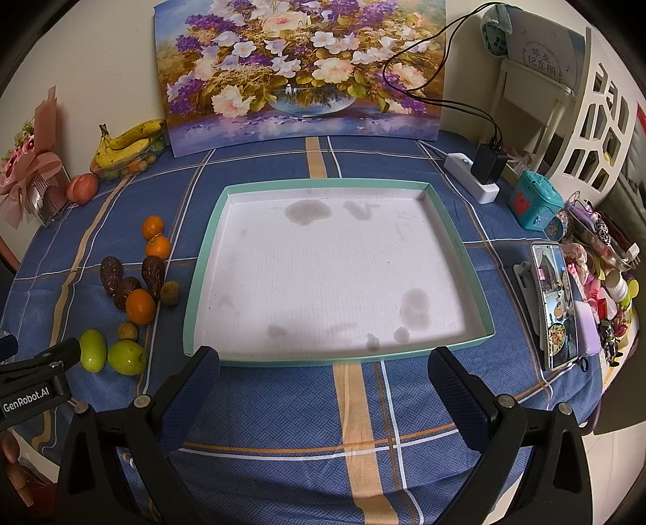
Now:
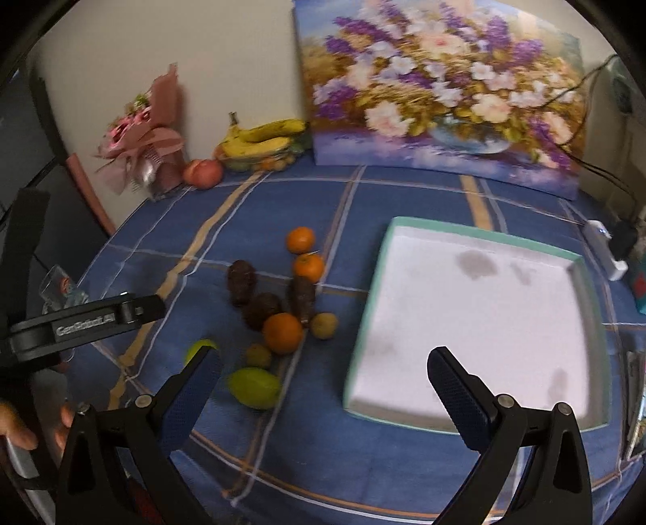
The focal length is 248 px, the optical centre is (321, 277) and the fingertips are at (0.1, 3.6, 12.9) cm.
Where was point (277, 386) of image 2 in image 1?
[139, 351]
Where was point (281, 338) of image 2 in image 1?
[137, 310]
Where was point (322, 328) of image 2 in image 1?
[168, 295]
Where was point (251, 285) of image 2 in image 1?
[119, 275]
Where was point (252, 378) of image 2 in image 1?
[120, 348]
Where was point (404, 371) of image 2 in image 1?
[240, 316]
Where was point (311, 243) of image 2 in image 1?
[159, 228]
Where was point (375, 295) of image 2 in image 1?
[205, 257]
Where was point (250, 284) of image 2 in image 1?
[118, 275]
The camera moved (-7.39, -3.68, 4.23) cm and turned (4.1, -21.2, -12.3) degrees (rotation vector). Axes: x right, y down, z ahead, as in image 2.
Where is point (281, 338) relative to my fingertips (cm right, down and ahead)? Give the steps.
Same point in image 1: (137, 310)
Lens distortion: too large to triangulate
Depth: about 21.5 cm
Right of the camera: about -3.6 cm
Down from the camera: about 5.4 cm
Offset = (right, down, depth) - fingertips = (-3.6, 5.4, 21.5) - (0.1, 3.6, 12.9) = (-3.7, 1.8, 8.6) cm
Between the fingers? no
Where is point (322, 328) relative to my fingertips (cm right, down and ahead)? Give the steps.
Same point in image 1: (168, 295)
Lens distortion: too large to triangulate
Depth: about 22.6 cm
Right of the camera: about 0.1 cm
Down from the camera: about 4.8 cm
Offset = (right, down, depth) - fingertips = (0.1, 4.8, 22.6) - (0.1, 3.6, 12.9) = (0.0, 1.2, 9.7) cm
Between the fingers? no
